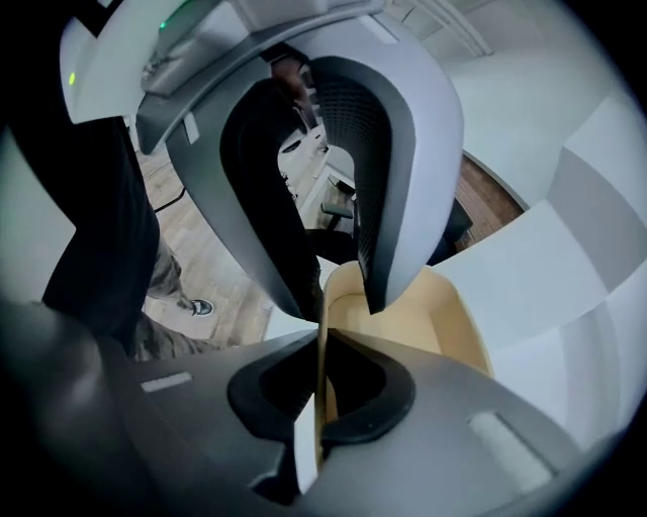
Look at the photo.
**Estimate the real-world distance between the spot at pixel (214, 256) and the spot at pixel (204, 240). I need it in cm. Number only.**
15.4

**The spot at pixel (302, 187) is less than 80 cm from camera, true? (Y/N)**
N

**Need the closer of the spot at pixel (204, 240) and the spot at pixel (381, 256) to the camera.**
spot at pixel (381, 256)

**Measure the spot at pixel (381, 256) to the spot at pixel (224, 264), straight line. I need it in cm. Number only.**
116.0

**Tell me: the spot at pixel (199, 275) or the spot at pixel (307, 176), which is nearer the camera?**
spot at pixel (199, 275)

